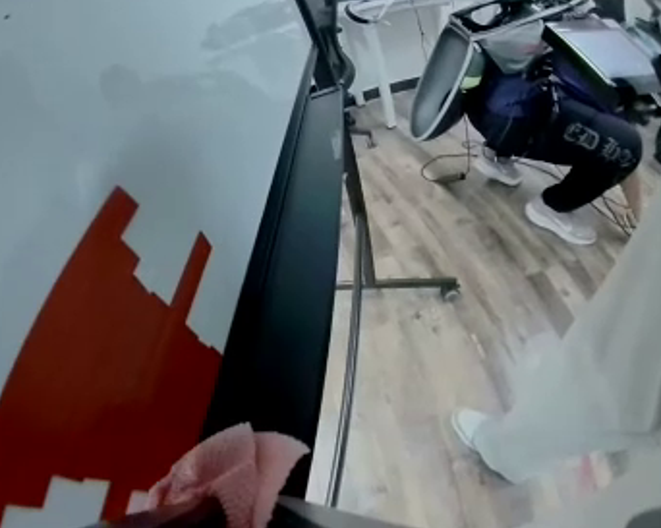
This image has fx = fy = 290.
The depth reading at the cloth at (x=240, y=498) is 7 cm.
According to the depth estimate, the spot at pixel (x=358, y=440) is 82 cm from the camera.
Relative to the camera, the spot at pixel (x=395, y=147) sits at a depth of 197 cm.
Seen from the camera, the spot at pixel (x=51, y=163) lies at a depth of 6 cm.
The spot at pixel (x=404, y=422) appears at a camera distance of 84 cm.
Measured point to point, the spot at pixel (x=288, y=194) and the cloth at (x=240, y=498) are 20 cm apart.
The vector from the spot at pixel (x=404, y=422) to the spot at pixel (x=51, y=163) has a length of 99 cm.
